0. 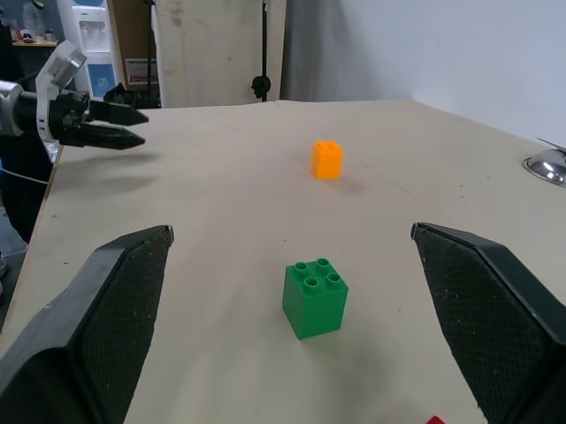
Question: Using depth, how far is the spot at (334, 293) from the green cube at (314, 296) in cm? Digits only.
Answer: 1.3

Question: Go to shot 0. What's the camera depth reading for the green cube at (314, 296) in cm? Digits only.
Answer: 21.1

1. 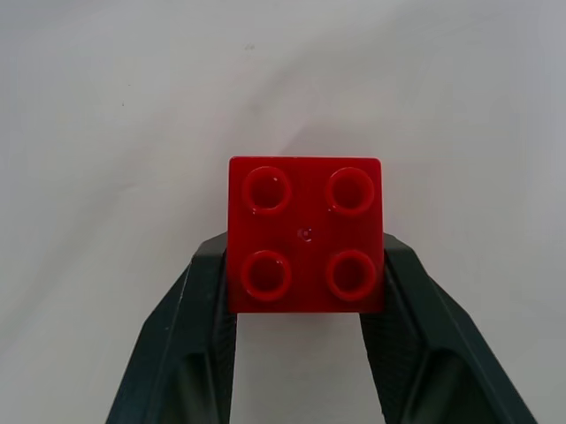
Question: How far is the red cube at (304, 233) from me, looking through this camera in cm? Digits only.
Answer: 7.2

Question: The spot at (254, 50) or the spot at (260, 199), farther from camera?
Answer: spot at (254, 50)

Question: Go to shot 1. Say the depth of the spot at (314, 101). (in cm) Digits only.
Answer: 12.6

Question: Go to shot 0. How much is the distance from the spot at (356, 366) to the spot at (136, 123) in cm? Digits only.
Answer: 41.8

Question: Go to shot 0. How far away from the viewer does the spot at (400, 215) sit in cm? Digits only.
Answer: 37.3

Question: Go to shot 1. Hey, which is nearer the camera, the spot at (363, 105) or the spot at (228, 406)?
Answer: spot at (228, 406)

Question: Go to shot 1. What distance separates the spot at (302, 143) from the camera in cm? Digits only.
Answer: 12.2

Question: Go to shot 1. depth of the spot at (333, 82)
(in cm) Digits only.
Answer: 12.8

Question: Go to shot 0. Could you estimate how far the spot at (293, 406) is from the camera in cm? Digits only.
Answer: 18.5

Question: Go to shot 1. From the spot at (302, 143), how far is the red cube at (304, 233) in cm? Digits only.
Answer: 5.7

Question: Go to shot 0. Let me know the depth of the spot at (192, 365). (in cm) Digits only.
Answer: 20.4

